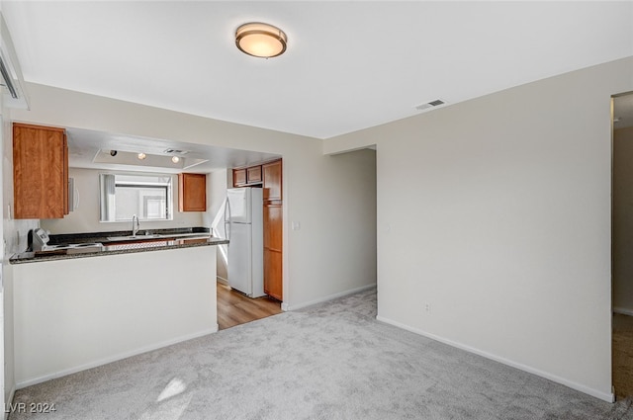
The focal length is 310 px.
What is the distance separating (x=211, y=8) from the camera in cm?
157

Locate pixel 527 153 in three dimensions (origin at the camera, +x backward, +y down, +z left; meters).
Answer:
(-2.54, -0.47, -1.75)

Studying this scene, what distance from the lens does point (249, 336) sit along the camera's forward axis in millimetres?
3281

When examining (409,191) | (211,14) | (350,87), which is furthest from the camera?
(409,191)

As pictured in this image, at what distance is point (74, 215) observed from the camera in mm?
5254

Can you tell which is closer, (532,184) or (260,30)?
(260,30)

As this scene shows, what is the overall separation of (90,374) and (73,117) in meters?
2.16

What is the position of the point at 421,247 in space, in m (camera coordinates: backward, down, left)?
(-3.31, 0.41, -1.14)

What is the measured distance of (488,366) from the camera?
2.62 m

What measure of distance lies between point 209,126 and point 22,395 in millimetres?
2734

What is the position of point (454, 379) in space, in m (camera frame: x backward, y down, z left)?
(-2.42, 1.34, -1.09)

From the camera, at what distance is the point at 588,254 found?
225 cm

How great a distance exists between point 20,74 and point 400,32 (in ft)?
8.17

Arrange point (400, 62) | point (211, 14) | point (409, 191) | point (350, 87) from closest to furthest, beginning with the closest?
point (211, 14) < point (400, 62) < point (350, 87) < point (409, 191)

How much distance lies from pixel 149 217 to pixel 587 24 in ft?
21.6

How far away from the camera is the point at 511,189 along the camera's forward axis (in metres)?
2.64

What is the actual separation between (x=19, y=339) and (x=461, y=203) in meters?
3.88

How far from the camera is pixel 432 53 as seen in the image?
2.04 m

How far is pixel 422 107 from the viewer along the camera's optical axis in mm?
3100

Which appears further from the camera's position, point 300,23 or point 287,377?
point 287,377

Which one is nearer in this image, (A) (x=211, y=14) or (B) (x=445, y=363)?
(A) (x=211, y=14)

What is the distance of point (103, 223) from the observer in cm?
550

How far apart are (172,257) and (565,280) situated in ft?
11.5
